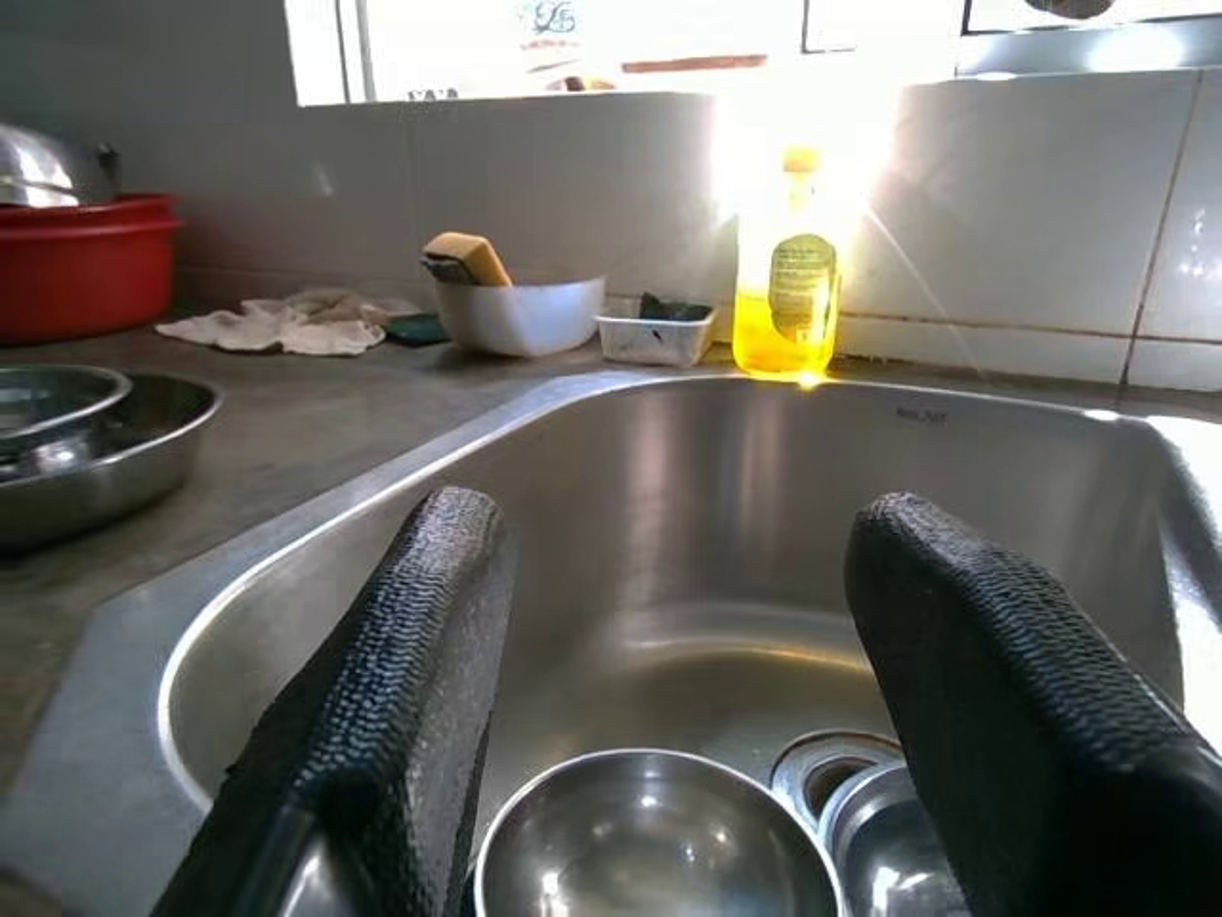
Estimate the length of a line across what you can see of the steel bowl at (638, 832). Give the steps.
True size ≈ 14.4 cm
Edges: (485, 832), (814, 832)
Apparent size = 814 − 485 = 329 px
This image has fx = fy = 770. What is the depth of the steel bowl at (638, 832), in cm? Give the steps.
Depth = focal length × true size / apparent size = 770 × 14.4 / 329 = 33.7 cm
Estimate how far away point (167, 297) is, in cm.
72.8
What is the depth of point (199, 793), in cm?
17.7
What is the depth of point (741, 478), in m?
0.543
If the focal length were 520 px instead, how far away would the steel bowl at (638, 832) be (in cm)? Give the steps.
Depth = focal length × true size / apparent size = 520 × 14.4 / 329 = 22.8 cm
